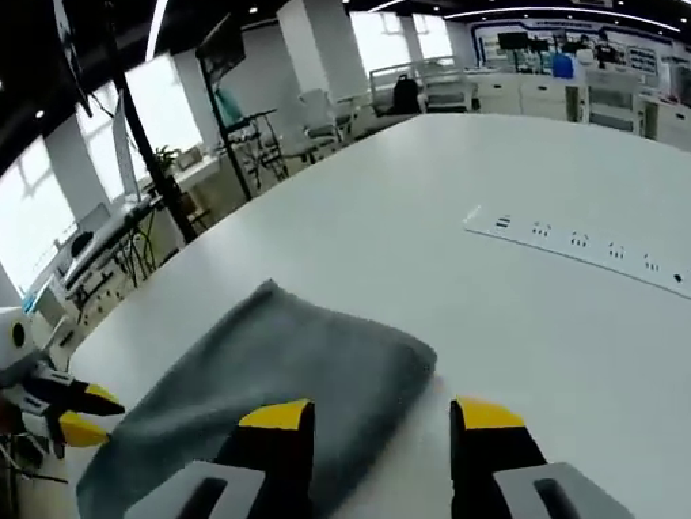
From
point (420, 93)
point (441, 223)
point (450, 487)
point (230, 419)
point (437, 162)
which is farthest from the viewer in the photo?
point (420, 93)

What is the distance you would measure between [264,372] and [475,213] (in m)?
0.27

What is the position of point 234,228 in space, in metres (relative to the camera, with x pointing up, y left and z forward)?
(0.056, 0.201, 0.489)

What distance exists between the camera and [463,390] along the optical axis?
0.495ft

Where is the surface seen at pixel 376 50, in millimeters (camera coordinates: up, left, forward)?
(3896, -469, 4296)

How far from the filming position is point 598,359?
0.406ft

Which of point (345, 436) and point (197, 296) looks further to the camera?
point (197, 296)

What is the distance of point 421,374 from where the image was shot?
0.495ft

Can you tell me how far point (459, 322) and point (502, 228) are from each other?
131 mm

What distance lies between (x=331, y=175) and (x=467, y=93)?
229.6 centimetres

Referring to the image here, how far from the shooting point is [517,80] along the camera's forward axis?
1741 millimetres

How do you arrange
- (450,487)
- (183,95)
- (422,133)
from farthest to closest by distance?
(183,95) → (422,133) → (450,487)

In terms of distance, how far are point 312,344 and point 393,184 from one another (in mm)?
305

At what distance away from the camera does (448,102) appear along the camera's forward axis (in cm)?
224.0

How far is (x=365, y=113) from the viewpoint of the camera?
2.96 meters

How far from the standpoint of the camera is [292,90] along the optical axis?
4.29m

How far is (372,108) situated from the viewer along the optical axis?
8.397ft

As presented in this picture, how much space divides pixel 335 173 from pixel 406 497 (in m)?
0.54

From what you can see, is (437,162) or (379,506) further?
(437,162)

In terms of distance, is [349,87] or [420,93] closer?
[420,93]

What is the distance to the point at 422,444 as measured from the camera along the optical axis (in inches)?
5.20

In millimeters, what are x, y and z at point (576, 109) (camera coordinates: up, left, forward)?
(1311, -1871, 1564)

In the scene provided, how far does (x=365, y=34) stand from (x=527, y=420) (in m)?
5.81
